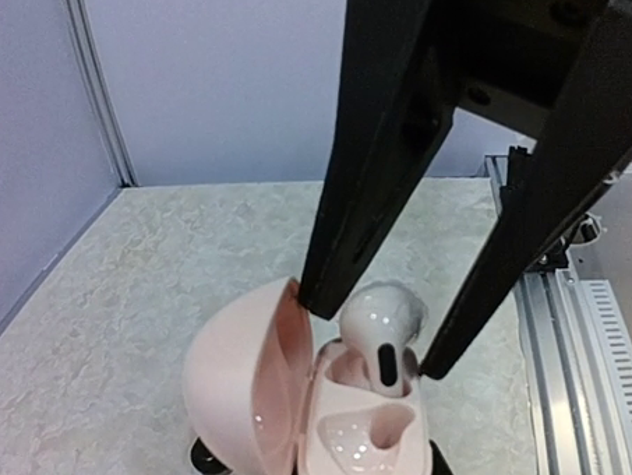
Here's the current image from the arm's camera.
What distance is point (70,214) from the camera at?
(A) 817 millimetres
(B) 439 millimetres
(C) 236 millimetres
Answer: A
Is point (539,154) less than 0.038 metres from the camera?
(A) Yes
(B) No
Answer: B
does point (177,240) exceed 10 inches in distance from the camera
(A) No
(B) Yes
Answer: B
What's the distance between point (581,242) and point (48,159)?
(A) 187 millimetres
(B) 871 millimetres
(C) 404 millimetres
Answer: B
